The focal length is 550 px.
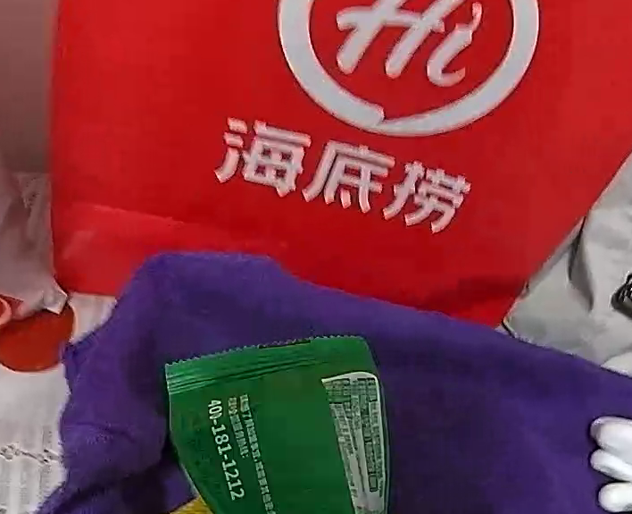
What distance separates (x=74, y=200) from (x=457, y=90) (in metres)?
0.152

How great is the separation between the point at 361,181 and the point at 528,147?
68 mm

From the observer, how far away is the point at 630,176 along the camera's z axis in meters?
0.263

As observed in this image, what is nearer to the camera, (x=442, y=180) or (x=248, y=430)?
(x=248, y=430)

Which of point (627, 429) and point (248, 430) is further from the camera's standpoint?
point (627, 429)

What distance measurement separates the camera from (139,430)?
0.538 feet

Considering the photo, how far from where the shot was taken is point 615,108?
19.2 cm

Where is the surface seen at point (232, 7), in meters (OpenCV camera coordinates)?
(-0.025, -0.082, 0.162)

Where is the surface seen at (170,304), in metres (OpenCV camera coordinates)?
(-0.057, 0.017, 0.212)

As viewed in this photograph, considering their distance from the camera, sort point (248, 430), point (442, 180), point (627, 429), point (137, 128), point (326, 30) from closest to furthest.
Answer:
point (248, 430) → point (326, 30) → point (137, 128) → point (442, 180) → point (627, 429)

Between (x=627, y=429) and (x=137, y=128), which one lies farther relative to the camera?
(x=627, y=429)

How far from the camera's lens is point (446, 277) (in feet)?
0.814

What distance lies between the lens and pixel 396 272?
244mm

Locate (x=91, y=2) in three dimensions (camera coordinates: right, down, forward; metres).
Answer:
(-0.070, -0.088, 0.156)

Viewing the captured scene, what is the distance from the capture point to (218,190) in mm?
211

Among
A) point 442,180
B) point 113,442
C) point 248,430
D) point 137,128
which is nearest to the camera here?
point 248,430

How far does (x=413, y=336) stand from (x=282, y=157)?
0.104m

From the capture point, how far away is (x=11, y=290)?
21.9 centimetres

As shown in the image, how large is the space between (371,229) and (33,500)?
17.0cm

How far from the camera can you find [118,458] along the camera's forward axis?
0.147m

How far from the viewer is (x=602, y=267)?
10.82 inches

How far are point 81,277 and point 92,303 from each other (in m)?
0.014

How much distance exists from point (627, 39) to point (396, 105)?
0.093 meters
